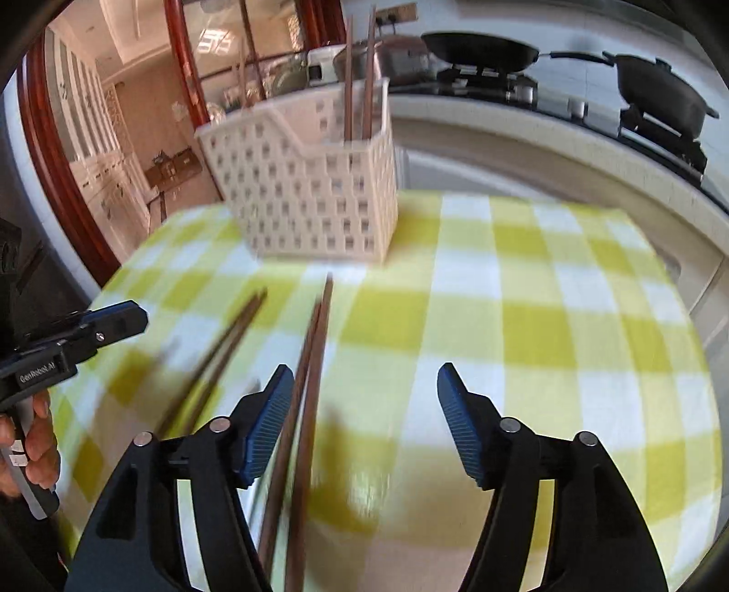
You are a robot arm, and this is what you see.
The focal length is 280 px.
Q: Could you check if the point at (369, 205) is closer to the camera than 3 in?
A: No
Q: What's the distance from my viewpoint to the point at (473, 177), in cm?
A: About 46.3 cm
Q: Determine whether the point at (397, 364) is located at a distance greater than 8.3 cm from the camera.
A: Yes
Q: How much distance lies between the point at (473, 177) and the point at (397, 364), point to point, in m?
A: About 0.436 m
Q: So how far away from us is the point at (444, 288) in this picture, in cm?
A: About 21.3 cm
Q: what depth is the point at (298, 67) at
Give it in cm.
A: About 110.2 cm
